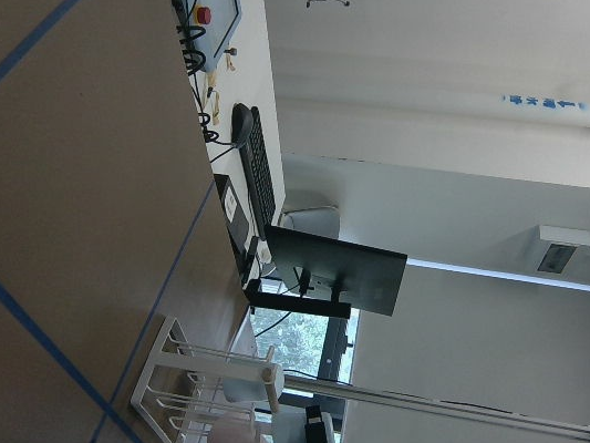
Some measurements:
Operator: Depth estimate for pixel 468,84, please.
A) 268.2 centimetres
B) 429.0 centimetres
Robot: A
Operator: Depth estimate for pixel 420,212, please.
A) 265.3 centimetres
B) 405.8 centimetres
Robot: A
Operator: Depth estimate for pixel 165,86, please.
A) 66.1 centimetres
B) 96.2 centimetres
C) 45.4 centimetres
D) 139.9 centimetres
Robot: A
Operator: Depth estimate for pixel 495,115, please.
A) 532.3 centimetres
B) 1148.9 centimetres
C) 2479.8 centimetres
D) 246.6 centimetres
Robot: D
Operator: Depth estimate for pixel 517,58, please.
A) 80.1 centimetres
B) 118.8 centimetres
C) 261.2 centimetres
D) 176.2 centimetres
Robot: C
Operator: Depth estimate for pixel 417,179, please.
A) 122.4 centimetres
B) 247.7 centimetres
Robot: B
